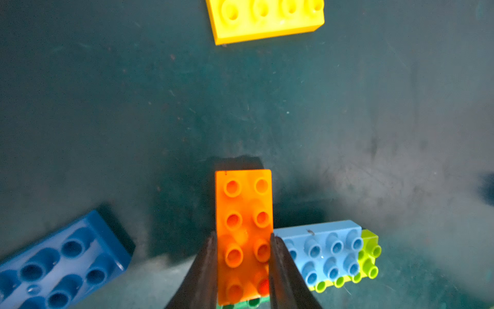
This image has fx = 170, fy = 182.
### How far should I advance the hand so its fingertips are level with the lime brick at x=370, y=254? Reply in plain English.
Moving straight along its axis, the tool tip reaches the level of the lime brick at x=370, y=254 after 0.5 in.

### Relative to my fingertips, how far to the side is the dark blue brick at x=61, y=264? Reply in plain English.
The left-right offset of the dark blue brick at x=61, y=264 with respect to the end effector is 3.1 in to the left.

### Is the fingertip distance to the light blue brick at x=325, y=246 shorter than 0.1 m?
yes

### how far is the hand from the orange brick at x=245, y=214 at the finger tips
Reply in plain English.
From the fingertips, the distance to the orange brick at x=245, y=214 comes to 0.8 in.

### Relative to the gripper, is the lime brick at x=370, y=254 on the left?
no

